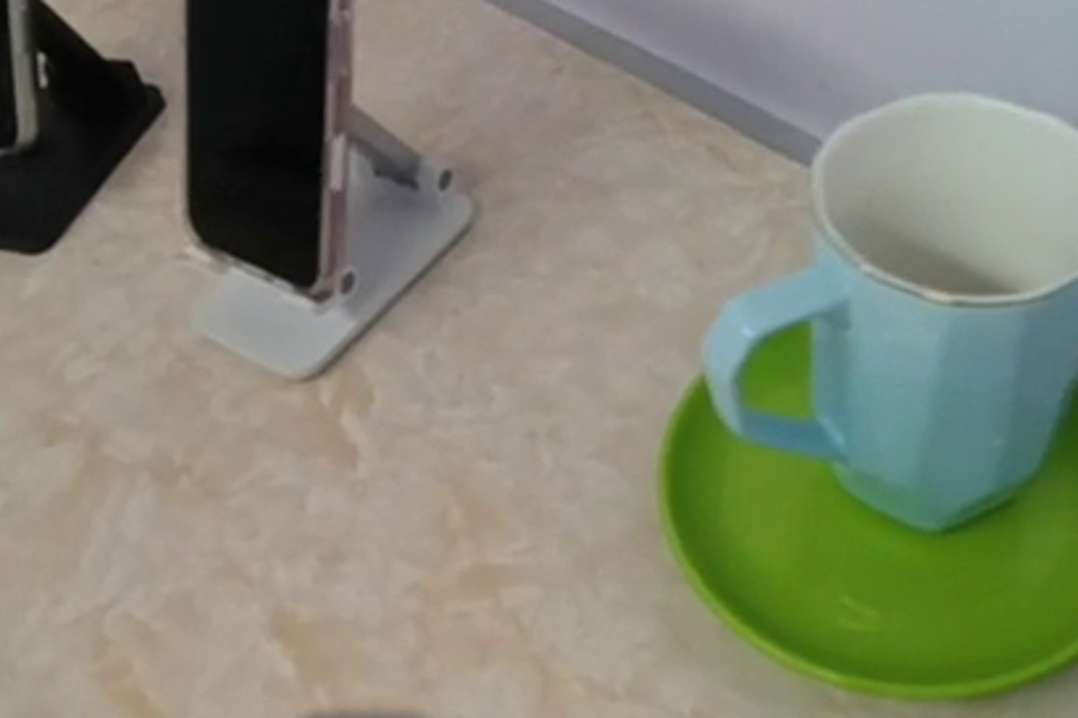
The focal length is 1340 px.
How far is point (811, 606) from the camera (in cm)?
37.8
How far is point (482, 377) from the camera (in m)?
0.476
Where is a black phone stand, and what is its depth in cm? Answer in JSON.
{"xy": [17, 203], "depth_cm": 59.4}
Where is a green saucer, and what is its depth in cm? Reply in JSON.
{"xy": [863, 600], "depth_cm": 37.6}
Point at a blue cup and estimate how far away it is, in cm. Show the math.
Location: (968, 211)
Edges: (836, 469), (1028, 112)
Size in the image = sqrt((1028 - 836)**2 + (469 - 112)**2) = 405 px
Real size ~ 11.5 cm
Distance from the camera = focal length * real size / size in the image = 1340 * 11.5 / 405 = 38.0 cm
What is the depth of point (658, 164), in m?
0.535
